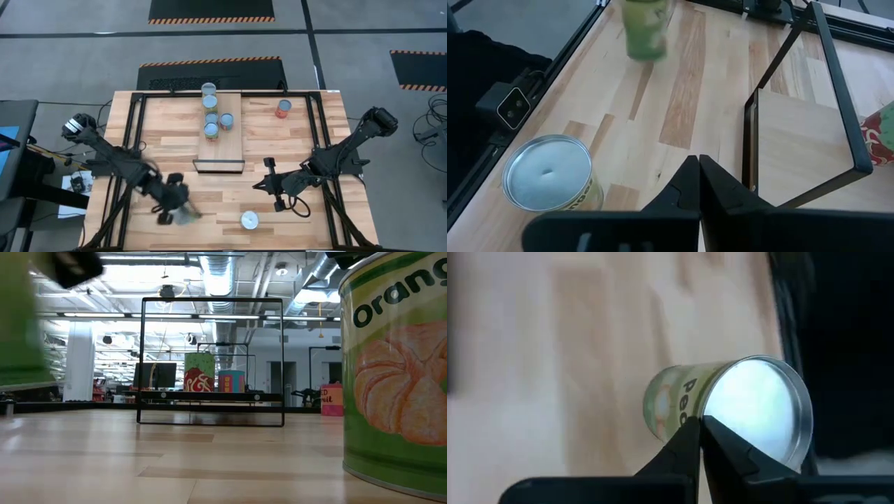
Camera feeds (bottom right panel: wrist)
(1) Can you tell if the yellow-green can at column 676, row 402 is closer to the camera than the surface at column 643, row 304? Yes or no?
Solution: Yes
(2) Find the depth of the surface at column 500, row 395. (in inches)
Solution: 8 in
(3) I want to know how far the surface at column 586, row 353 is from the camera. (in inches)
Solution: 9 in
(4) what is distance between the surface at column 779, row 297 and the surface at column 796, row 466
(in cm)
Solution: 21 cm
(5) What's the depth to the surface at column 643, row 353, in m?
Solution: 0.23 m
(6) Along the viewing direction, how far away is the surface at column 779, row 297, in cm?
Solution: 27 cm
